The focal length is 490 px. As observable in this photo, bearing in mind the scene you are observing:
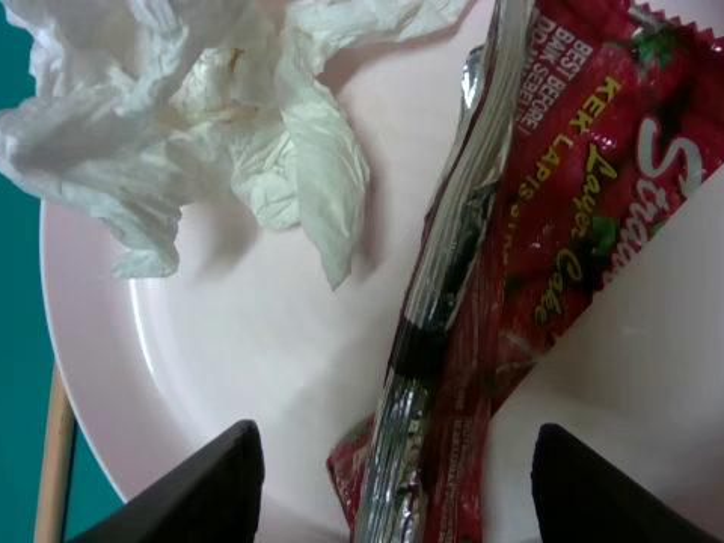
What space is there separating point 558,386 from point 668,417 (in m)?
0.023

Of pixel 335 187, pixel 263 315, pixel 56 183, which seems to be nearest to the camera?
pixel 56 183

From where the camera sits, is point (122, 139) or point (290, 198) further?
point (290, 198)

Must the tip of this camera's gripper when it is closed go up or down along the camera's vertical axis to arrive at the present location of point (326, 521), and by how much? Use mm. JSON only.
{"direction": "down", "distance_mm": 31}

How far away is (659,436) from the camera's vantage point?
0.324 feet

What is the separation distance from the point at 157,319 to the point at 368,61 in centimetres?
9.1

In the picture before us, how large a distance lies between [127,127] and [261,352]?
2.57 inches

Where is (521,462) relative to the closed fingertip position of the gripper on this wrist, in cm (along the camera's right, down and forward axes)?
(3.0, 1.0, 1.6)

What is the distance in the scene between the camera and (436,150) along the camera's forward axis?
0.115 meters

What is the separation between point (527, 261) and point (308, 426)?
2.82 inches

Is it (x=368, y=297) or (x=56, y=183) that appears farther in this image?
(x=368, y=297)

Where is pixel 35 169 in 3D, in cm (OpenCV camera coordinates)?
(-5.3, -1.7, 8.3)

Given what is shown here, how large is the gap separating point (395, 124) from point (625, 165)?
53mm

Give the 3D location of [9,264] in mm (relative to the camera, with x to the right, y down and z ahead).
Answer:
(-123, -2, 178)

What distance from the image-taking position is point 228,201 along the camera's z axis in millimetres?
134

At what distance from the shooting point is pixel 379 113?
119 millimetres

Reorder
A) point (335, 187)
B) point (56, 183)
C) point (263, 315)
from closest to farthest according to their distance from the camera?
point (56, 183) < point (335, 187) < point (263, 315)

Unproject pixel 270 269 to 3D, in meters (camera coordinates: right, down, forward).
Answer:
(-0.024, -0.001, 0.132)

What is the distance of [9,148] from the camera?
0.260 ft

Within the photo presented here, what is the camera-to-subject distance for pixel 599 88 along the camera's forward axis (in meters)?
0.089

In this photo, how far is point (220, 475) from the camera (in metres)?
0.076

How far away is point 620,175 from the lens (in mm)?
91

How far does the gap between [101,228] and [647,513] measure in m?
0.140

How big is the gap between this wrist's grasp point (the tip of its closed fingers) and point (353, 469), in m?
0.030

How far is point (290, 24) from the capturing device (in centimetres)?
11.3

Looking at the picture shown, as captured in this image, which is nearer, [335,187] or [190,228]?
[335,187]

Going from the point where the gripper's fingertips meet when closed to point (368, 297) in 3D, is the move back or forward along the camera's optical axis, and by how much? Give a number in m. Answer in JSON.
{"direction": "forward", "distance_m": 0.028}
